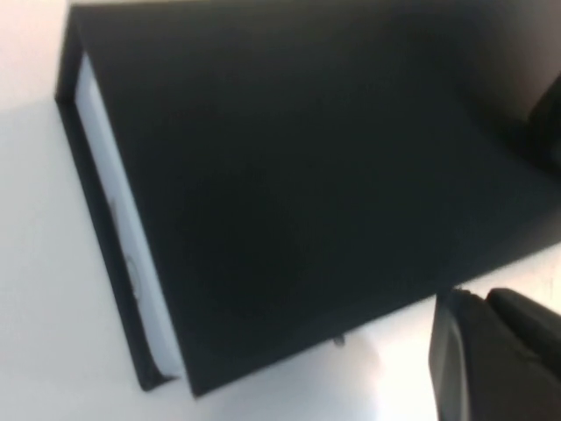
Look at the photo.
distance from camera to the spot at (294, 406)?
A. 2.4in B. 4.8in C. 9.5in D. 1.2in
B
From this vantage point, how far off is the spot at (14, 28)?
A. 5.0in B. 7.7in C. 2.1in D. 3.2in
A
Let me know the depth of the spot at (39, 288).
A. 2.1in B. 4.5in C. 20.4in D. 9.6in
B
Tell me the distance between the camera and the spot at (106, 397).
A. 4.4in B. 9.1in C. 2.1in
A
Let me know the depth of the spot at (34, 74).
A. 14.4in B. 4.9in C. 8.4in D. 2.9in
B
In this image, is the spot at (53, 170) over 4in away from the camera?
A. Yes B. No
A
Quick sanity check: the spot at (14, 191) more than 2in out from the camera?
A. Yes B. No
A
